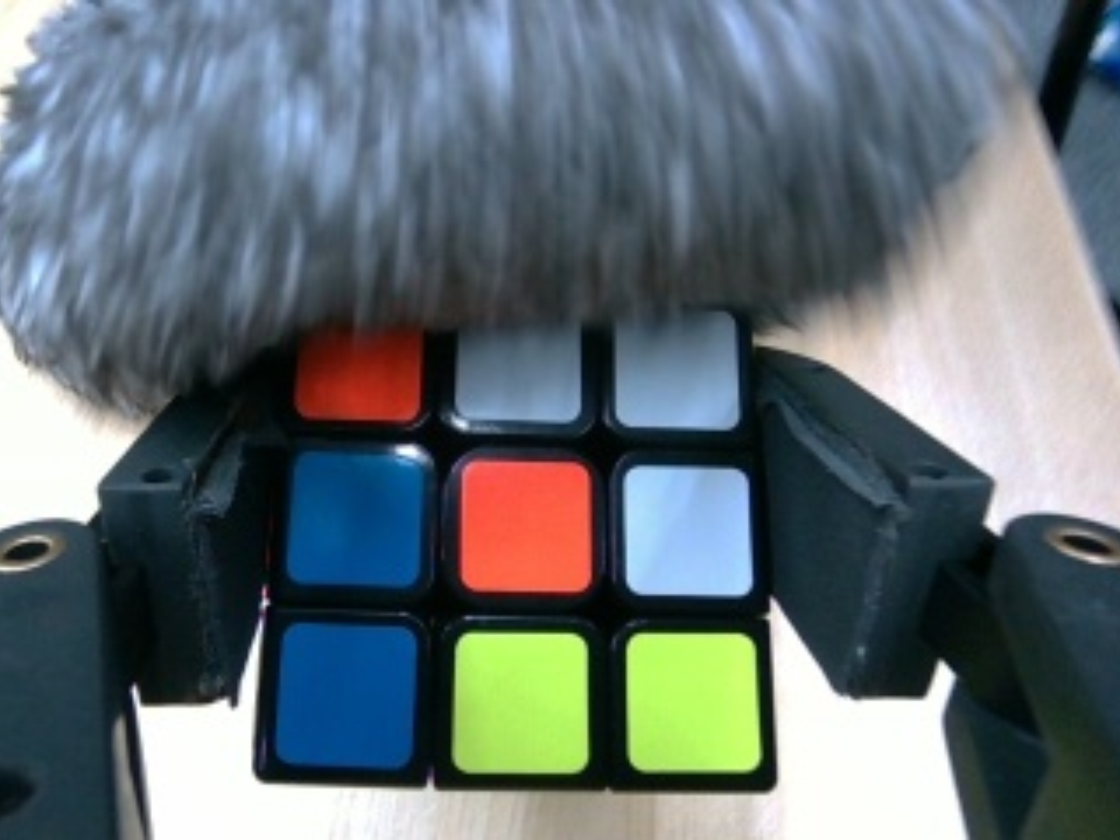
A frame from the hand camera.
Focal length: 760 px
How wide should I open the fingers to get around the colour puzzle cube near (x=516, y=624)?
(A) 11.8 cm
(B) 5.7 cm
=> (B)
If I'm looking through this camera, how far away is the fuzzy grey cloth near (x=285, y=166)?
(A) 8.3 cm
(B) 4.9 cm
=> (A)
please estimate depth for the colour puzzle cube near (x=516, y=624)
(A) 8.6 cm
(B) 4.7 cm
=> (A)
